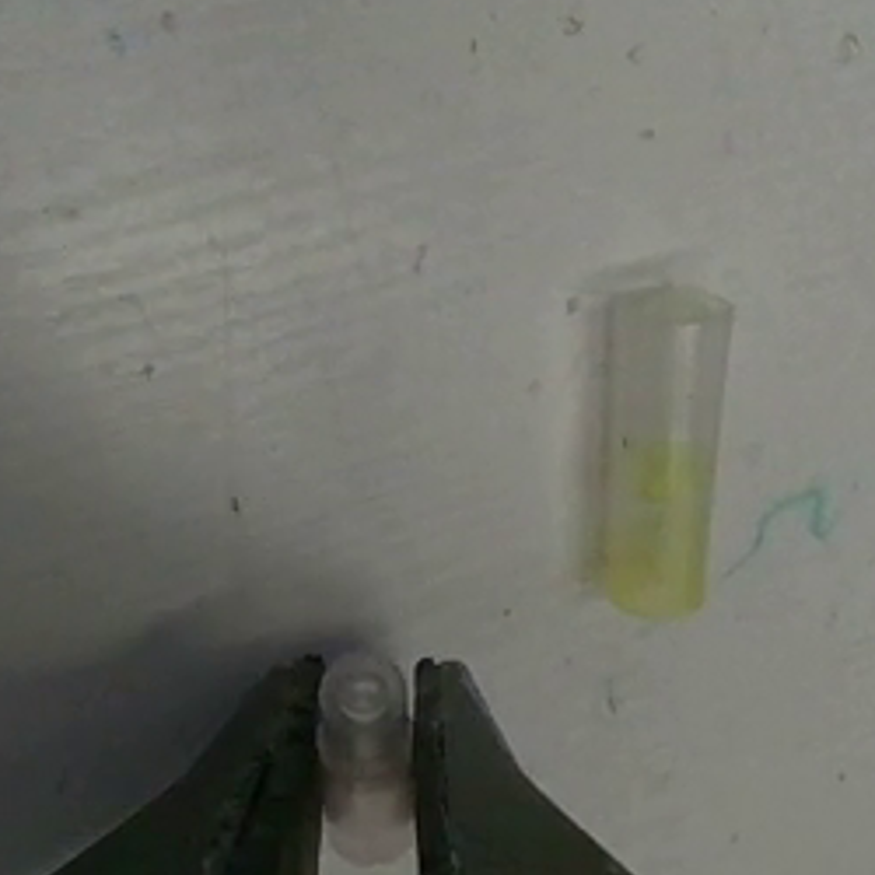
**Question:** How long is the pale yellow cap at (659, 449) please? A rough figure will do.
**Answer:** 4 centimeters.

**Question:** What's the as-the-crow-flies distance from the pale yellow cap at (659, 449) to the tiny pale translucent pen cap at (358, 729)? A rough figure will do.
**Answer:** 5 centimeters.

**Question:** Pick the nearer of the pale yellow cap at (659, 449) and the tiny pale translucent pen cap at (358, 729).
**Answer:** The tiny pale translucent pen cap.

